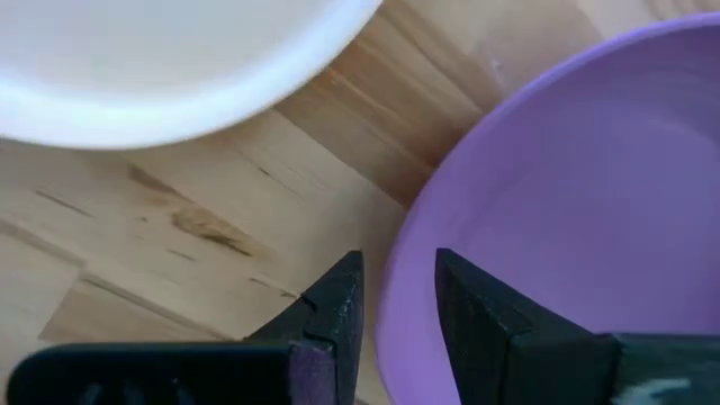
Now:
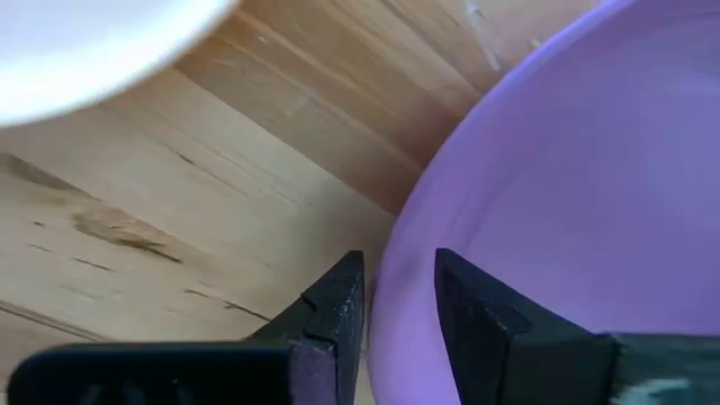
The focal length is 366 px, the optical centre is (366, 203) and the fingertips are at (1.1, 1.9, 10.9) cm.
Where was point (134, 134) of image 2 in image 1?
[230, 153]
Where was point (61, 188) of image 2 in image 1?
[165, 191]
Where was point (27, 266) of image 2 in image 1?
[130, 253]
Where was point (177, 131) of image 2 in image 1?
[260, 150]
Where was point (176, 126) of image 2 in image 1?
[261, 147]
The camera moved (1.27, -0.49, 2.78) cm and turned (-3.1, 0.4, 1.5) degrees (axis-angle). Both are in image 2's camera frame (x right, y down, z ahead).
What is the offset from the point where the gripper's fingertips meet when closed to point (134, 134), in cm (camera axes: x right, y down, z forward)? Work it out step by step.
In image 1: (230, 153)
Lens distortion: small
Without the rotation = (230, 153) rotated by (3.1, -0.4, -1.5) degrees = (224, 136)
Parallax in x = 224 − 134 = 90 px
Pixels from centre = 224 − 366 = -142 px
Depth = (focal length × move right − pixels from centre × move ahead) ÷ parallax = (366 × 1.27 − (-142) × 2.78) ÷ 90 = (464.82 − (-394.76)) ÷ 90 = 859.58 ÷ 90 = 9.6 cm
Right of the camera = (x − centre x) × depth ÷ focal length = (134 − 366) × 9.6 ÷ 366 = -6.1 cm
Down from the camera = (y − centre y) × depth ÷ focal length = (134 − 203) × 9.6 ÷ 366 = -1.8 cm
From the fingertips = (right, down, depth) − fingertips = (-6.1, -1.8, 9.6) − (1.1, 1.9, 10.9) = (-7.2, -3.7, -1.3) cm
Between the fingers? no
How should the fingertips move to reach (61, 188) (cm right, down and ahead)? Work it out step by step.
In image 1: (165, 191)
Lens distortion: small
Without the rotation = (165, 191) rotated by (3.1, -0.4, -1.5) degrees = (161, 176)
Parallax in x = 161 − 61 = 100 px
Pixels from centre = 161 − 366 = -205 px
Depth = (focal length × move right − pixels from centre × move ahead) ÷ parallax = (366 × 1.27 − (-205) × 2.78) ÷ 100 = (464.82 − (-569.9)) ÷ 100 = 1034.72 ÷ 100 = 10.3 cm
Right of the camera = (x − centre x) × depth ÷ focal length = (61 − 366) × 10.3 ÷ 366 = -8.6 cm
Down from the camera = (y − centre y) × depth ÷ focal length = (188 − 203) × 10.3 ÷ 366 = -0.4 cm
From the fingertips = (right, down, depth) − fingertips = (-8.6, -0.4, 10.3) − (1.1, 1.9, 10.9) = (-9.7, -2.3, -0.6) cm
Between the fingers? no
